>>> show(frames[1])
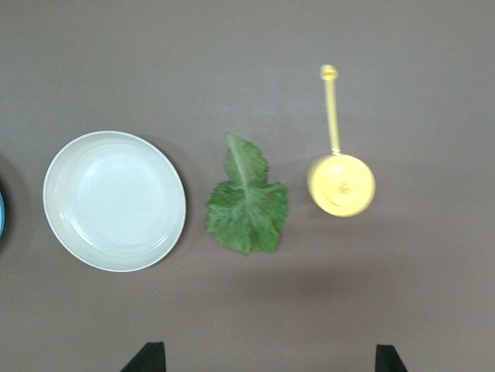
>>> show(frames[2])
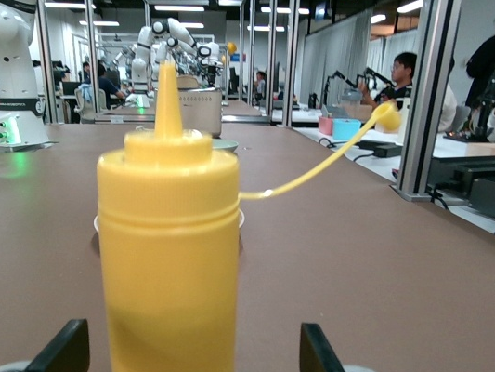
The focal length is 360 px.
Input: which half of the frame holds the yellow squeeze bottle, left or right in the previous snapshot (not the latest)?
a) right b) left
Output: a
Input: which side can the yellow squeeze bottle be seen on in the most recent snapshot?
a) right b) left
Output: b
